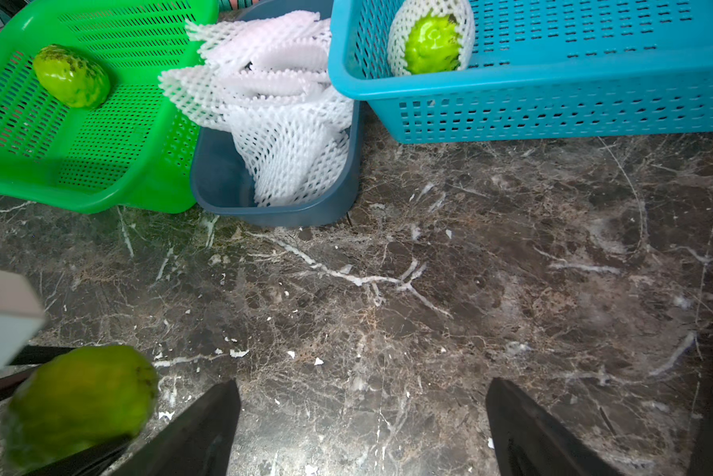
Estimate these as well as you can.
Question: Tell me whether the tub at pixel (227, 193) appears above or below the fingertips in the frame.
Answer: Above

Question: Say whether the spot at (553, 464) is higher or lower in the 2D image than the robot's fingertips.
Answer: Lower

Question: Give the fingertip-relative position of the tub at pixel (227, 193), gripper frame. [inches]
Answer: Left by 5.5 in, then up by 0.3 in, then forward by 8.3 in

